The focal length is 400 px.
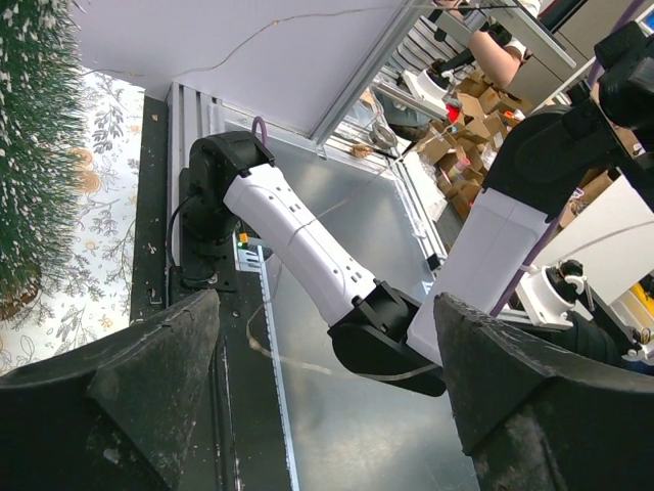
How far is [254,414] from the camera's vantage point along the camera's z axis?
434mm

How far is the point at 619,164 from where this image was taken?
254mm

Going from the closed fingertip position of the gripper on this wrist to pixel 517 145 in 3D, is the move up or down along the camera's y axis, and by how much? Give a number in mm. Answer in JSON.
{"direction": "up", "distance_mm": 93}

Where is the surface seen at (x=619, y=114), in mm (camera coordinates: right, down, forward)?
(189, -88, 255)

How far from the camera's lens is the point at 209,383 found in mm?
429

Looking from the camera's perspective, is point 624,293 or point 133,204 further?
point 624,293

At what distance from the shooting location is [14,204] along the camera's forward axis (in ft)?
0.67

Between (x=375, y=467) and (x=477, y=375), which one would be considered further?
(x=375, y=467)

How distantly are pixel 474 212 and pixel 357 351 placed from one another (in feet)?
0.57

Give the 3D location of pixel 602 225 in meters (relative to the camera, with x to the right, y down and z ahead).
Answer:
(1.881, -0.163, 2.708)

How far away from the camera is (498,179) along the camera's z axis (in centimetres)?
29.7

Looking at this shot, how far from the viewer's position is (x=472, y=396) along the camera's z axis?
0.358 ft

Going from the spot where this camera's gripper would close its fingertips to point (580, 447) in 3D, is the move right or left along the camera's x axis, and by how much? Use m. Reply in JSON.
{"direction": "right", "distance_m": 0.042}

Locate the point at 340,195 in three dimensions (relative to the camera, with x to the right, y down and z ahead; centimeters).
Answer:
(2.4, -10.4, 78.1)

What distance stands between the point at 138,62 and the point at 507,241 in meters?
0.65

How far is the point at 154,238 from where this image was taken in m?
0.51

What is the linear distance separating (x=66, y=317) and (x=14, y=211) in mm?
218

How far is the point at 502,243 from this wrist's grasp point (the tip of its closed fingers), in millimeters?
214

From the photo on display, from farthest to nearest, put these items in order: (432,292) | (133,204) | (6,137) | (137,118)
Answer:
(137,118) → (133,204) → (432,292) → (6,137)

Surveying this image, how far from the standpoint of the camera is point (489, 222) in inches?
12.29

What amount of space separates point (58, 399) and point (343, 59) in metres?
0.76

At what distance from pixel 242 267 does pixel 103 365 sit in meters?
0.47

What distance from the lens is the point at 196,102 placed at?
0.70m

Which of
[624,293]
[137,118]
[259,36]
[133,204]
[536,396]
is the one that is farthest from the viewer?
[624,293]

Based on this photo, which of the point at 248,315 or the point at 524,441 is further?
the point at 248,315

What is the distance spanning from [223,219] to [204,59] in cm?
35.1

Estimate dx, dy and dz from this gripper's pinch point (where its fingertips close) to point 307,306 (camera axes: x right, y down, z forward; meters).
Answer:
(-0.028, 0.062, 0.418)
